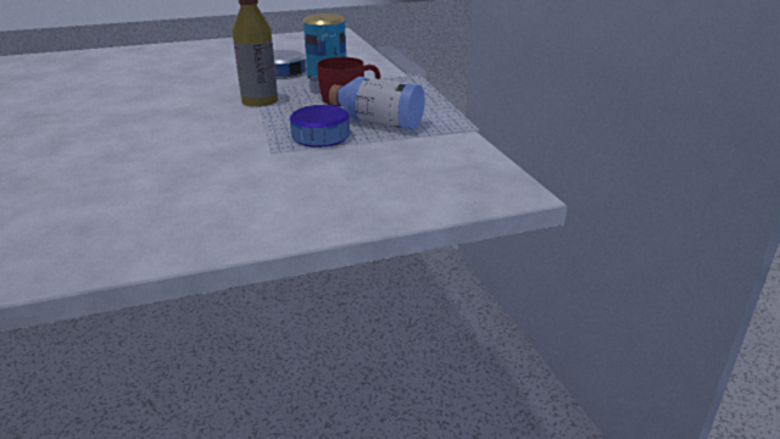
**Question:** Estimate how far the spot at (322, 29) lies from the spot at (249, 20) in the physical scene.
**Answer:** 150 millimeters

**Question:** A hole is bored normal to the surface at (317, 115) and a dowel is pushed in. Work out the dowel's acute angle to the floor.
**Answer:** 90°

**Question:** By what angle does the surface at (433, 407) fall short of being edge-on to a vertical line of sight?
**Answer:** 90°

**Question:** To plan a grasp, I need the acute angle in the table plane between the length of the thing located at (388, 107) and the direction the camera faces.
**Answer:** 64°

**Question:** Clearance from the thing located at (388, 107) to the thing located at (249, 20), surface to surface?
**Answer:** 118 millimeters

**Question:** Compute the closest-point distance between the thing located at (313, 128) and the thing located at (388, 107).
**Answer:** 15 millimeters

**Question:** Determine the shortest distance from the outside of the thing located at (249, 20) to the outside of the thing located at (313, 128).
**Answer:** 126 millimeters

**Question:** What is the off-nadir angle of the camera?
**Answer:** 60°

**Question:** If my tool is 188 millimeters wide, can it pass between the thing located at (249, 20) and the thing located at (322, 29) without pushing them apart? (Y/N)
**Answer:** N

